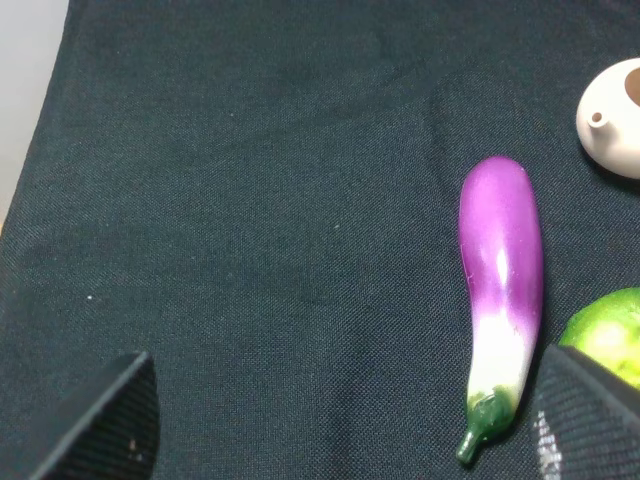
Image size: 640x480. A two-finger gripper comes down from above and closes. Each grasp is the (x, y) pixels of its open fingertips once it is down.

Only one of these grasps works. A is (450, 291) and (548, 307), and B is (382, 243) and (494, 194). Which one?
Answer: A

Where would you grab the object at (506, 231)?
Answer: [[446, 294], [555, 304]]

